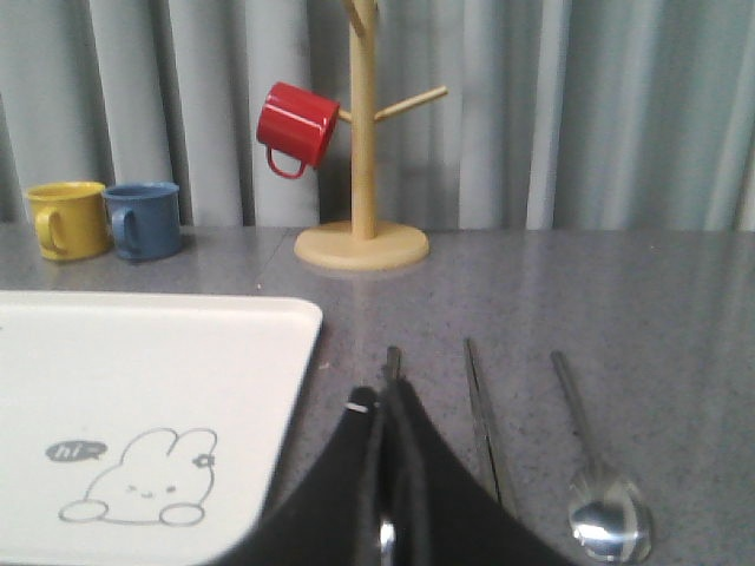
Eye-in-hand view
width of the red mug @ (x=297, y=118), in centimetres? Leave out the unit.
7.3

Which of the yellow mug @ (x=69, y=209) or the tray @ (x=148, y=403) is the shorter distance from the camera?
tray

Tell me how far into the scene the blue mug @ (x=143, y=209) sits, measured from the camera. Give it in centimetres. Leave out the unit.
59.9

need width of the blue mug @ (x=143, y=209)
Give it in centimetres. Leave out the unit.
6.8

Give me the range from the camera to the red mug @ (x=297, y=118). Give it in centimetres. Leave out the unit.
59.1

